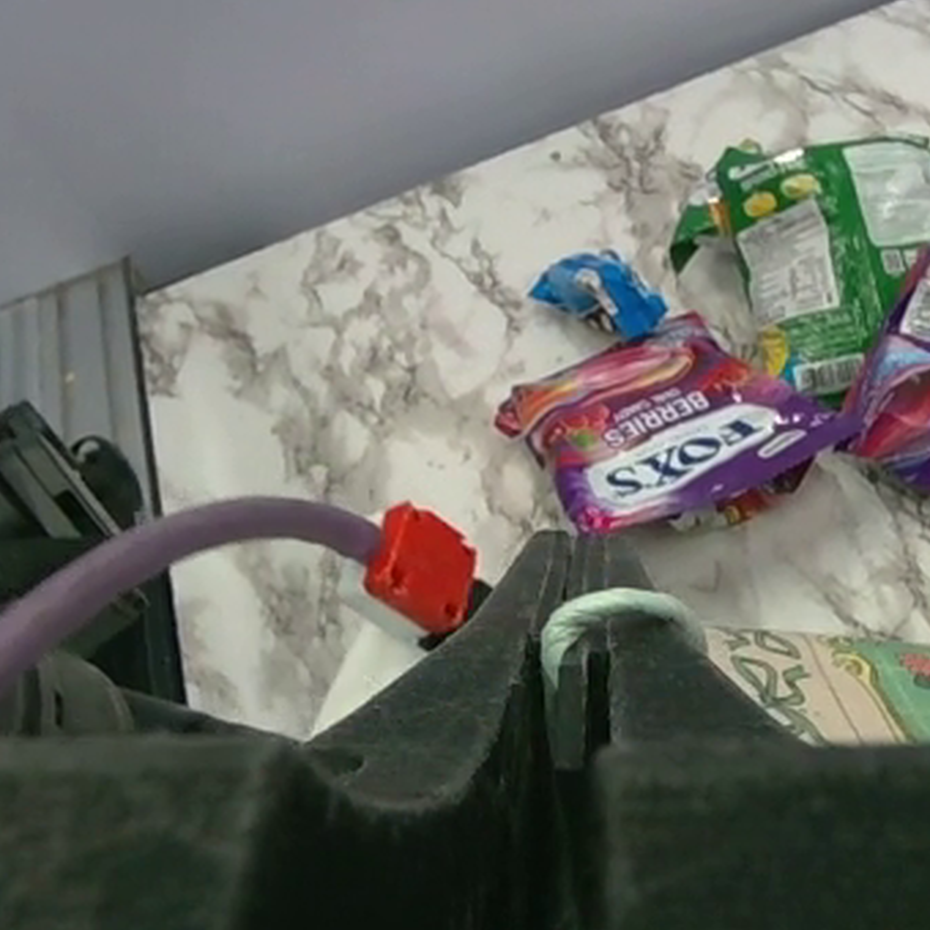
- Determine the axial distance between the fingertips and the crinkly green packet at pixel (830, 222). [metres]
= 0.341
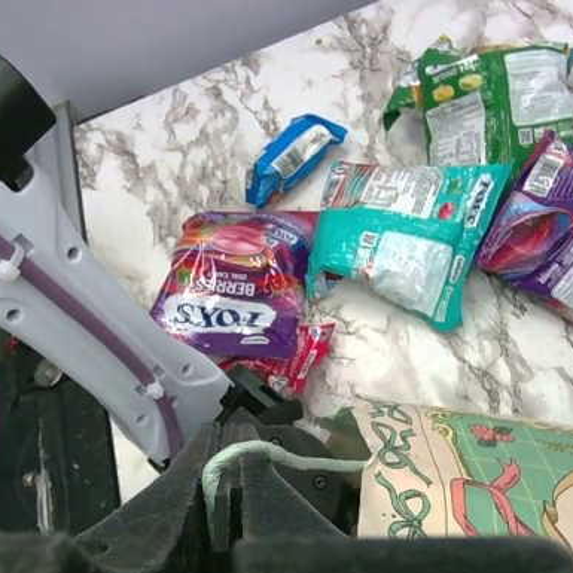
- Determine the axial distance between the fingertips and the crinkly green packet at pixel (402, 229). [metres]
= 0.289
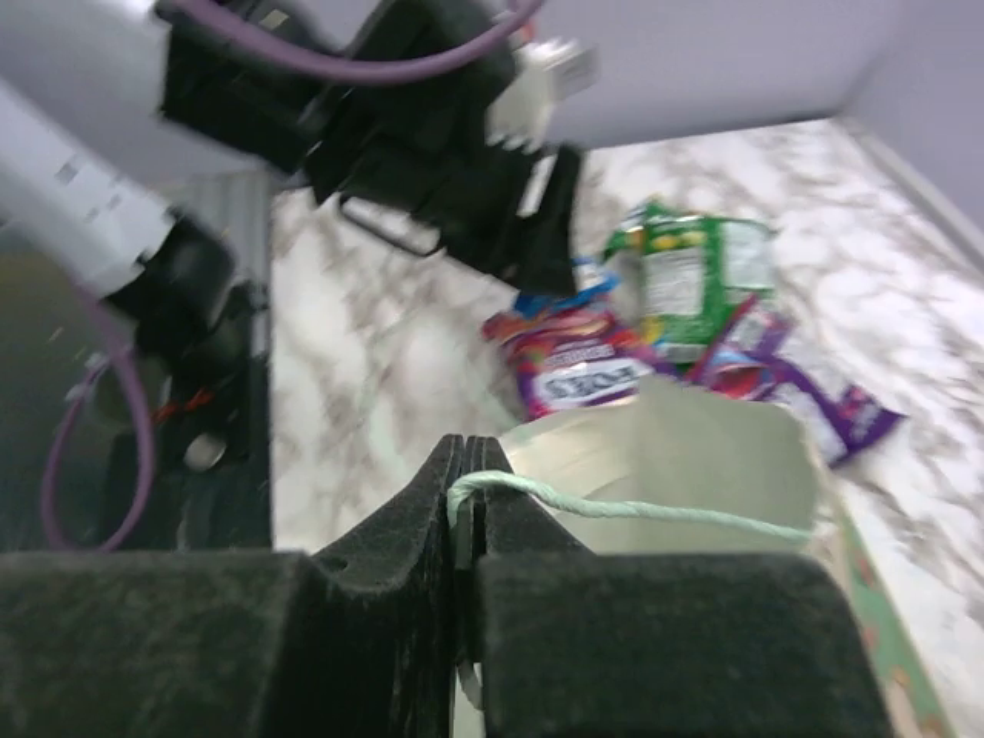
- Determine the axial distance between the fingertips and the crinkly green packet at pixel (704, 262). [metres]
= 0.315
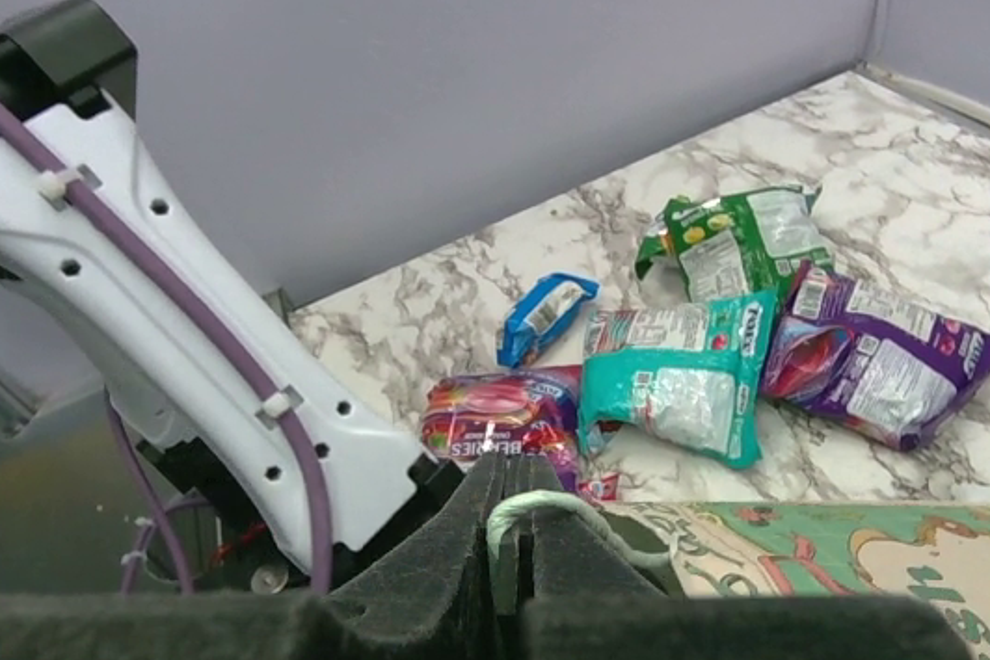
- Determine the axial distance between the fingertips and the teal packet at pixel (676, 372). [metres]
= 0.256
